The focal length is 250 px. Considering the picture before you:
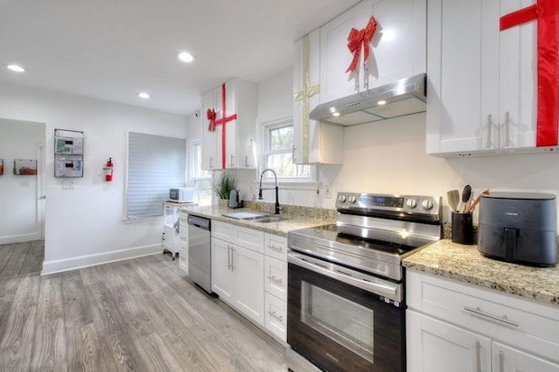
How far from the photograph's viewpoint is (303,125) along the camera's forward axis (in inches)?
86.5

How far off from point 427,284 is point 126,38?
114 inches

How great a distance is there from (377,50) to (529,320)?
1.61 metres

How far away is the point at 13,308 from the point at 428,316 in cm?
371

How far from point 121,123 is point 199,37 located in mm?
2746

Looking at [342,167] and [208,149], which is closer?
[342,167]

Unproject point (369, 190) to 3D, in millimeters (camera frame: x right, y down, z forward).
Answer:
(751, 34, 2080)

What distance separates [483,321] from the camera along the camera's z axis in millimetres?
1000

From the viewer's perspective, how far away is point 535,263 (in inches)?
42.8

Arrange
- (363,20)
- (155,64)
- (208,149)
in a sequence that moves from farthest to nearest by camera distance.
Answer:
1. (208,149)
2. (155,64)
3. (363,20)

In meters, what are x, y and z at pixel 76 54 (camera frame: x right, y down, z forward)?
(-2.04, -1.32, 2.56)

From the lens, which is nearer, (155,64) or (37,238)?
(155,64)

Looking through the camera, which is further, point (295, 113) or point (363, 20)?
point (295, 113)

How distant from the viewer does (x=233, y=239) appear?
2.37 metres

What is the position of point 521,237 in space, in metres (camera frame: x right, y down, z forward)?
(1.08, 0.23, 1.11)

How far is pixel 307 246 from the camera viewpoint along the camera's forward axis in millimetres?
1650

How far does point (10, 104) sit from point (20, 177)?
2.55 m

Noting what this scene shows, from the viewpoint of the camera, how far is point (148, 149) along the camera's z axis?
4473 mm

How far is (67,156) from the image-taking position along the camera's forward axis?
369 cm

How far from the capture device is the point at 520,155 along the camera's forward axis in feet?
4.60

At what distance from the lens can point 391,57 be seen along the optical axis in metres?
1.59

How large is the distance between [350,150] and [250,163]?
1.37 m

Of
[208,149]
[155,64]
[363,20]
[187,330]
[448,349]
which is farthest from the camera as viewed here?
[208,149]
